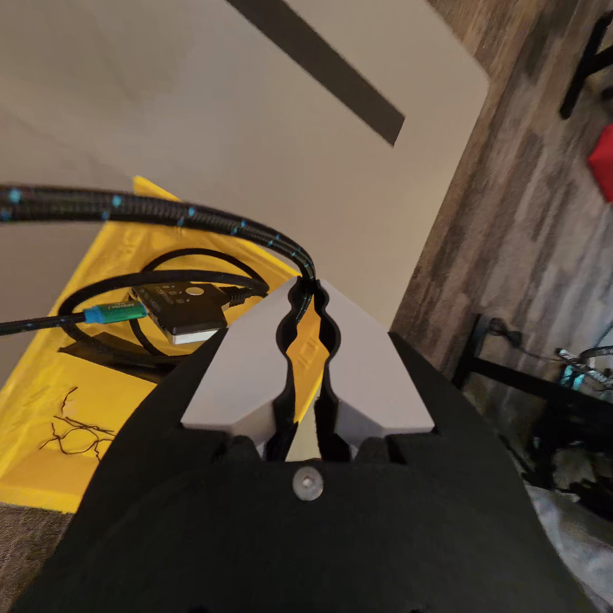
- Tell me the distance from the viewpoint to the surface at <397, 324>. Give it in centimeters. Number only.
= 127.8
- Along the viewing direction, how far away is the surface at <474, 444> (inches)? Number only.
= 2.4
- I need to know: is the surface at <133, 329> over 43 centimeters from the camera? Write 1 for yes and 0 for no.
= 0
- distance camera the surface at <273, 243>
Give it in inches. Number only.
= 3.6
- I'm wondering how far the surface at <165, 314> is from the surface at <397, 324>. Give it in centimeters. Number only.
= 122.7
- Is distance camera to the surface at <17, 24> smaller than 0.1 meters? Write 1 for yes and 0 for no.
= 0
